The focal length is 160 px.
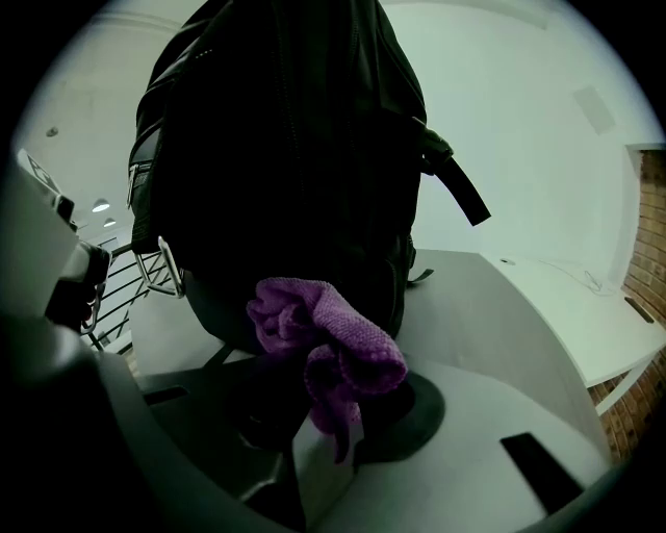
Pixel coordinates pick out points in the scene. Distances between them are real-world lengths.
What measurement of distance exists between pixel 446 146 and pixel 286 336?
199 mm

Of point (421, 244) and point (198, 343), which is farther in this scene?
point (421, 244)

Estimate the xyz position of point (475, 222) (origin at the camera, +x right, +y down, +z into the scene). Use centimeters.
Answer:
(14.8, -5.0, 13.2)

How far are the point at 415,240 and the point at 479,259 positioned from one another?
0.871ft

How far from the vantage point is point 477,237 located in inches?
20.05

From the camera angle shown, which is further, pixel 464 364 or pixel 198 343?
pixel 198 343

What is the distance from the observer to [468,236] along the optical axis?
0.524 metres

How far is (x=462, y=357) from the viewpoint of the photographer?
6.84 inches

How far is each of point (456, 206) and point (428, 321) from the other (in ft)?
1.711

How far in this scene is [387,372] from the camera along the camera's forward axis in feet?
0.232

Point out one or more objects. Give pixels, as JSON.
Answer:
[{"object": "purple cloth", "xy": [328, 327]}]

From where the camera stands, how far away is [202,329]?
0.263 metres

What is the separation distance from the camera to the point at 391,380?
0.068m

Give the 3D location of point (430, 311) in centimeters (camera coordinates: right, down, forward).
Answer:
(18.4, 8.5, 27.5)

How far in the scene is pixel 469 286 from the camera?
330 mm

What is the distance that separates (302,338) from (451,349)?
0.228m

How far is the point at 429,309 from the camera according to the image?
0.282 meters
